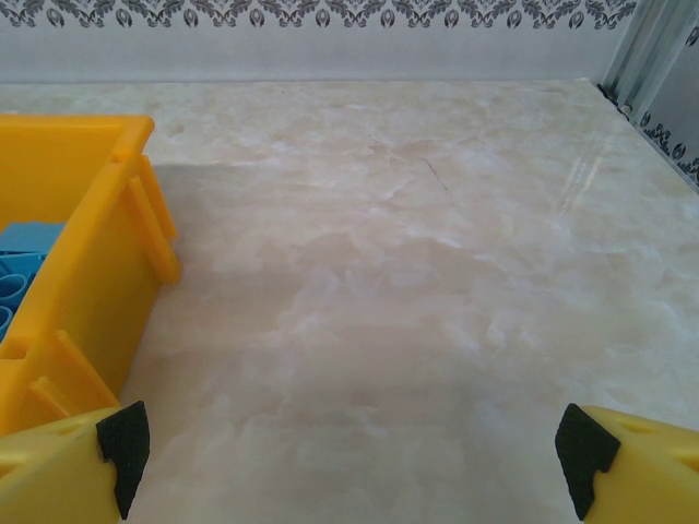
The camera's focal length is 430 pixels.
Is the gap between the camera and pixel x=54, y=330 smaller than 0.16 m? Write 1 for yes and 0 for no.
1
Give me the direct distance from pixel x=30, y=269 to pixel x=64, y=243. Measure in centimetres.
Around 5.1 cm.
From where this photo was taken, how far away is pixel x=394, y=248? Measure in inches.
9.9 in, roughly.
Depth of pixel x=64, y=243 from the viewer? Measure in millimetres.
About 140 mm.
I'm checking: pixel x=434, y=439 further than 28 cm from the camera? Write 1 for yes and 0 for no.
0
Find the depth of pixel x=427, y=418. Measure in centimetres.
The depth is 18.2 cm.
